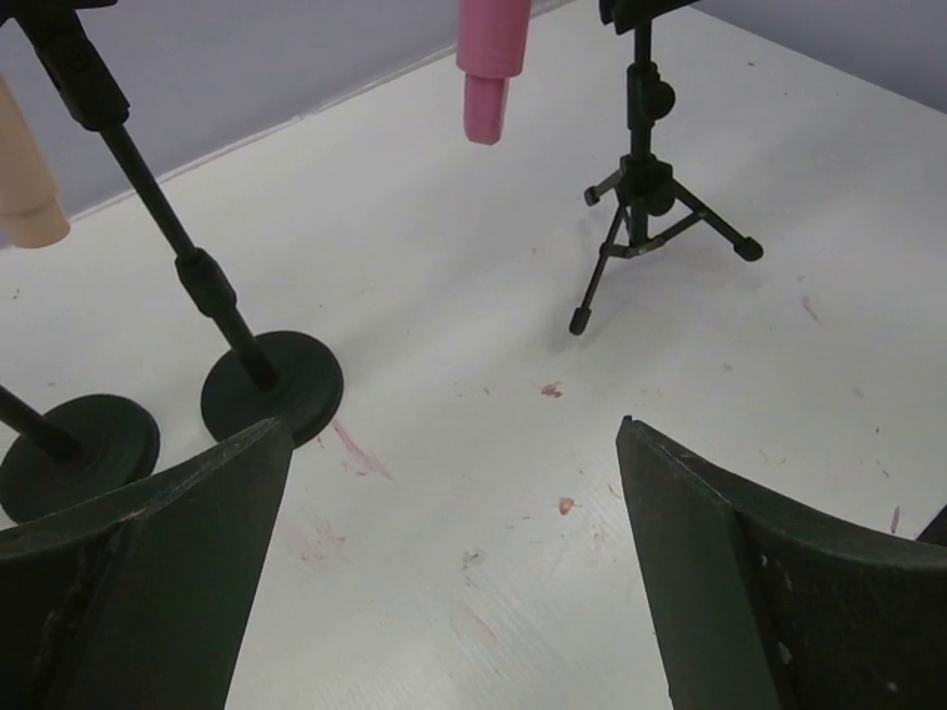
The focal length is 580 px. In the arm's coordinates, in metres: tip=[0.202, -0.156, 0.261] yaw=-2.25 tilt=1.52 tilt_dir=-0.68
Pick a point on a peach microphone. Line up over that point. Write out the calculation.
Peach microphone: pixel (34, 221)
Spot straight below the gripper: (494, 640)
Gap right in the image ≈ -0.188 m
Gap up in the image ≈ 0.123 m
Image right, in the arm's axes = (cos(yaw), sin(yaw)) = (cos(-2.25), sin(-2.25)) = (-0.628, -0.778)
Image up, in the arm's axes = (-sin(yaw), cos(yaw)) = (0.778, -0.628)
Move = gap right × image right + gap up × image up = -0.188 × (-0.628, -0.778) + 0.123 × (0.778, -0.628) = (0.214, 0.069) m
Goal = tip + move = (0.202, -0.156) + (0.214, 0.069) = (0.416, -0.087) m
Distance to move = √(0.214² + 0.069²) = 0.225 m
Lined up before moving (within 0.02 m)? 0.225 ≥ 0.02, so no
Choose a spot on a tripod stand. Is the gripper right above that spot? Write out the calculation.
Tripod stand: pixel (645, 188)
Spot straight below the gripper: (494, 640)
Gap right in the image ≈ 0.117 m
Gap up in the image ≈ 0.268 m
Image right, in the arm's axes = (cos(yaw), sin(yaw)) = (cos(-2.25), sin(-2.25)) = (-0.628, -0.778)
Image up, in the arm's axes = (-sin(yaw), cos(yaw)) = (0.778, -0.628)
Move = gap right × image right + gap up × image up = 0.117 × (-0.628, -0.778) + 0.268 × (0.778, -0.628) = (0.135, -0.259) m
Goal = tip + move = (0.202, -0.156) + (0.135, -0.259) = (0.337, -0.415) m
Distance to move = √(0.135² + (-0.259)²) = 0.292 m
Lined up (within 0.02 m)? 0.292 ≥ 0.02, so no
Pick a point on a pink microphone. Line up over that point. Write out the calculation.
Pink microphone: pixel (491, 48)
Spot straight below the gripper: (494, 640)
Gap right in the image ≈ 0.014 m
Gap up in the image ≈ 0.193 m
Image right, in the arm's axes = (cos(yaw), sin(yaw)) = (cos(-2.25), sin(-2.25)) = (-0.628, -0.778)
Image up, in the arm's axes = (-sin(yaw), cos(yaw)) = (0.778, -0.628)
Move = gap right × image right + gap up × image up = 0.014 × (-0.628, -0.778) + 0.193 × (0.778, -0.628) = (0.141, -0.132) m
Goal = tip + move = (0.202, -0.156) + (0.141, -0.132) = (0.343, -0.288) m
Distance to move = √(0.141² + (-0.132)²) = 0.193 m
Lined up before moving (within 0.02 m)? 0.193 ≥ 0.02, so no
